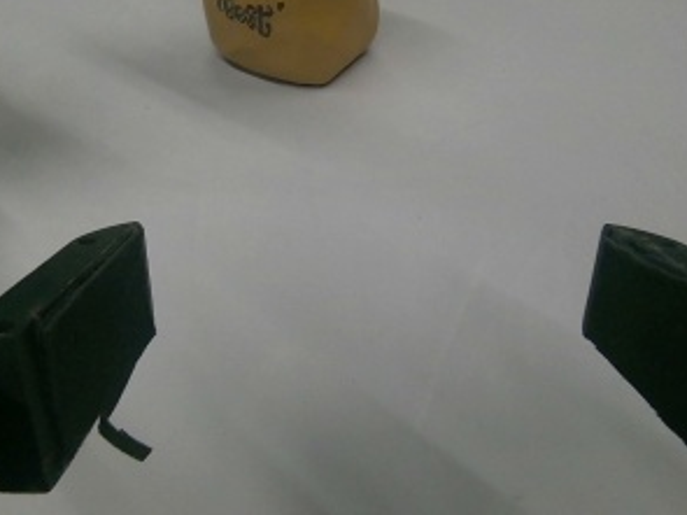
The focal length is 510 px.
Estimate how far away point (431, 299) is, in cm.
15.7
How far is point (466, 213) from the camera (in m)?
0.181
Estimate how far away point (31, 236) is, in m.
0.180
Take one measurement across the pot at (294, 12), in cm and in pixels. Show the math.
Actual size ≈ 8.0 cm
Edge pixels: (208, 20), (378, 20)
Size in the image = 378 − 208 = 170 px
